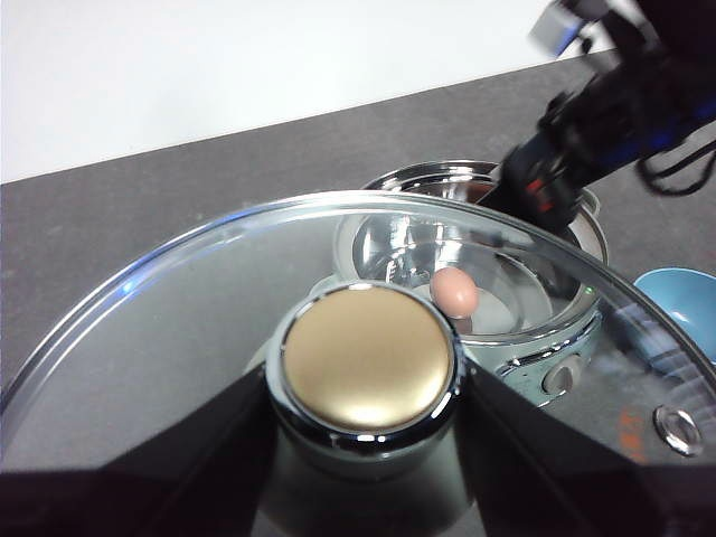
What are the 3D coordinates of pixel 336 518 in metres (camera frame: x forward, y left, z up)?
(0.106, 0.006, -0.052)

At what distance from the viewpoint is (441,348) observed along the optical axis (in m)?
0.101

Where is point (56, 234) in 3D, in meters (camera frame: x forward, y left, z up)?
(0.695, 0.422, 0.048)

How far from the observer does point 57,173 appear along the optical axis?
2.616ft

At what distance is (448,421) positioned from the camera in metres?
0.096

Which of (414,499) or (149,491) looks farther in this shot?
(414,499)

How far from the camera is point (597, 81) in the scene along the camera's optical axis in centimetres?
34.3

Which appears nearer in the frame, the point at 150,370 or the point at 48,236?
the point at 150,370

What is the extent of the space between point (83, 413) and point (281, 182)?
0.627 metres

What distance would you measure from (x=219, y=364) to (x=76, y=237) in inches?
24.36

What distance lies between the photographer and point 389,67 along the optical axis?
88.7 cm

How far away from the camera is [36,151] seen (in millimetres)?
762

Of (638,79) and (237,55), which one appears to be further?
(237,55)

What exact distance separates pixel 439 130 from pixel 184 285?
0.715 meters

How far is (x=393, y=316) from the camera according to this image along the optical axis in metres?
0.107

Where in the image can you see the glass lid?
[169,337]

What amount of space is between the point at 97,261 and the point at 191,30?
13.96 inches

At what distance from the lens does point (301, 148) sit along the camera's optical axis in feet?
2.712
